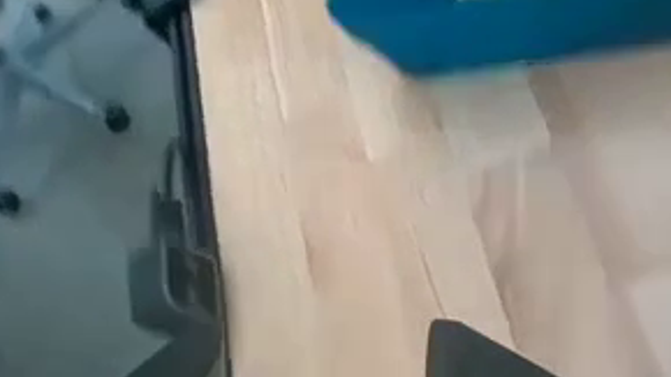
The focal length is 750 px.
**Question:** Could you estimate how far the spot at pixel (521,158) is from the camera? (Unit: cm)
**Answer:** Maybe 37.9 cm.

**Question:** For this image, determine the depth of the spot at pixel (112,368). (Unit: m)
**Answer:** Close to 1.608 m.

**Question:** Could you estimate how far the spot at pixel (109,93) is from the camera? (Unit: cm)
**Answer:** Somewhere near 201.2 cm.

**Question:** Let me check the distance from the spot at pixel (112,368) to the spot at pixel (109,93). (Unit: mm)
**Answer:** Straight line: 784 mm.

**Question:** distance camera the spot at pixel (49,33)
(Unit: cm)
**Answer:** Roughly 213.6 cm.

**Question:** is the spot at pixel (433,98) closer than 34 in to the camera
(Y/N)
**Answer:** Y

